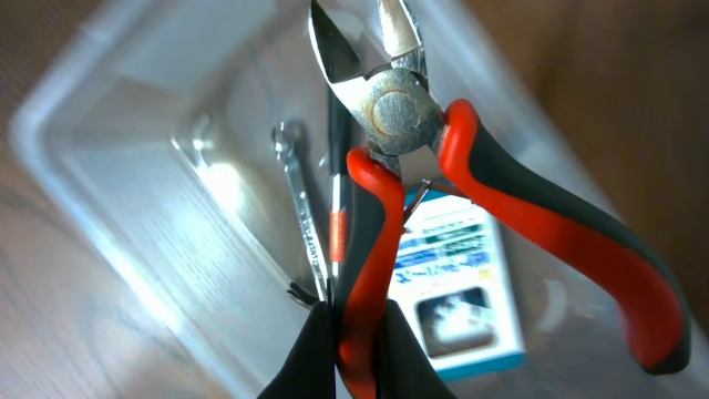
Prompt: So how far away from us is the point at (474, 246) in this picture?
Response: Approximately 226 mm.

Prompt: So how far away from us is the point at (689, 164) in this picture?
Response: Approximately 232 mm.

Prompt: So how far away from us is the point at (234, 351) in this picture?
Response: Approximately 281 mm.

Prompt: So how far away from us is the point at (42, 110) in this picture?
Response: Approximately 256 mm.

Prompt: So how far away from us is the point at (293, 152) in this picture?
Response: Approximately 248 mm.

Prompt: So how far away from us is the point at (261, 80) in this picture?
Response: Approximately 241 mm.

